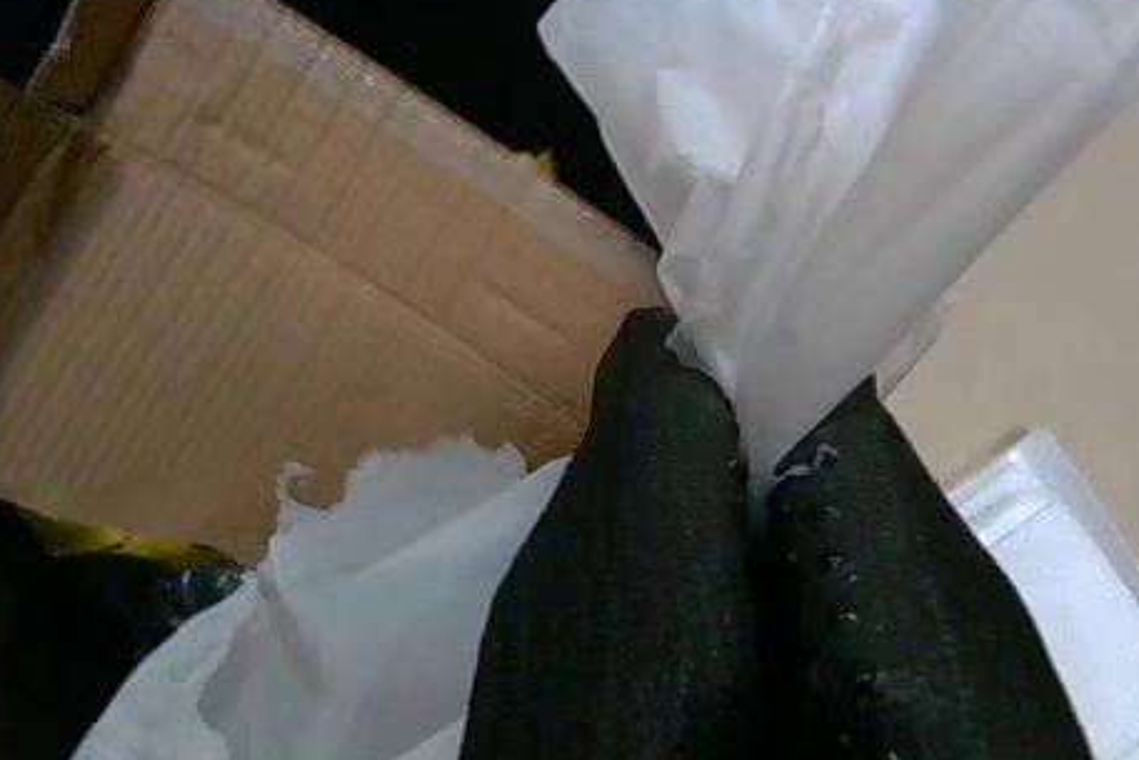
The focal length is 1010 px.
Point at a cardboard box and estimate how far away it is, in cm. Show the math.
Location: (211, 258)
Opposite edges: (83, 519), (352, 54)
Size in the image = √((352 − 83)² + (519 − 54)²) = 537 px
Physical size ≈ 14.6 cm
Depth = focal length × physical size / size in the image = 1010 × 14.6 / 537 = 27.5 cm
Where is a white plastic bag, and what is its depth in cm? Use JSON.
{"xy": [838, 83], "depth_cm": 7.7}
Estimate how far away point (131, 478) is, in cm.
27.6
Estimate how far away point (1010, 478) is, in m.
0.459
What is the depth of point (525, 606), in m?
0.060
